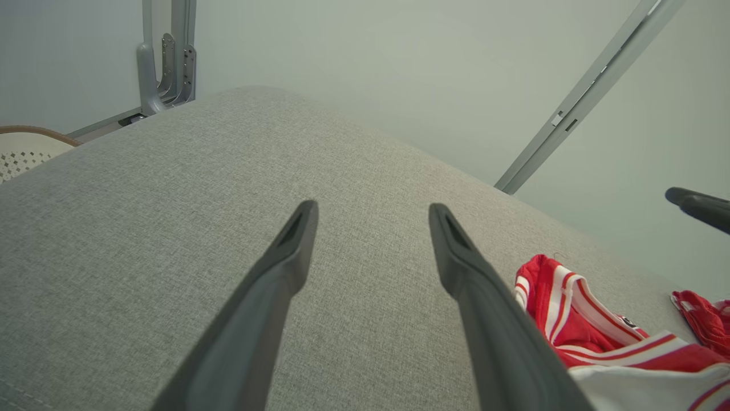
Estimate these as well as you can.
1. Let me know the depth of the spot at pixel (661, 21). I need it in cm. Number only.
50.9
2. What is the direct line distance between the spot at pixel (661, 21) and the spot at pixel (463, 269)? I need it in cm. Number only.
79.4
3. The spot at pixel (165, 135) — depth? I need it in cm. Number only.
26.8
4. In this image, is the spot at pixel (627, 175) over 110 centimetres away from the camera?
no
5. I'd like to know the distance between the spot at pixel (73, 184) and the spot at pixel (359, 51). I need it in cm. Number only.
58.6
